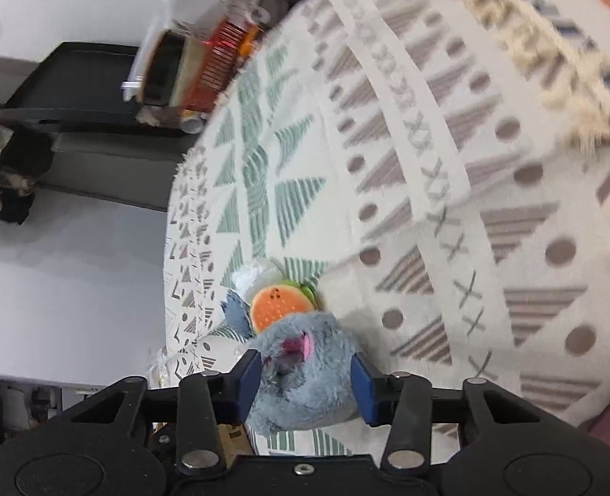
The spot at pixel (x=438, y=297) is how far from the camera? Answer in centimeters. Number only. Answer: 19.5
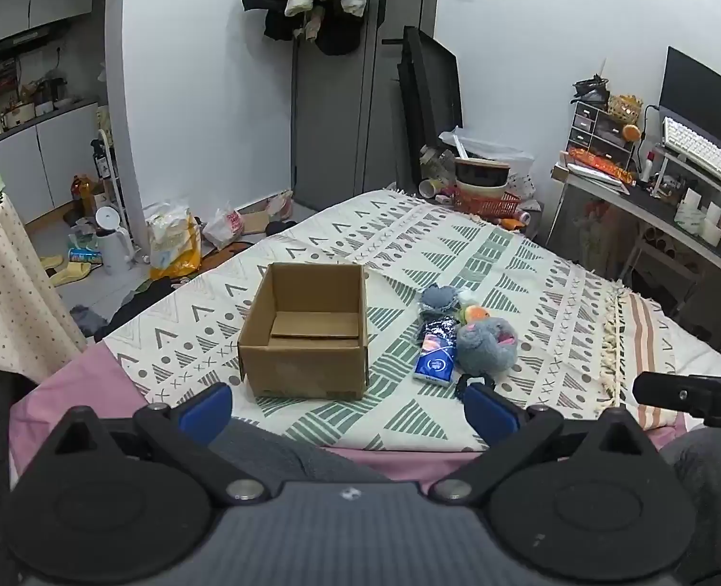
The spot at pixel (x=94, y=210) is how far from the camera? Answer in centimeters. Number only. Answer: 146.8
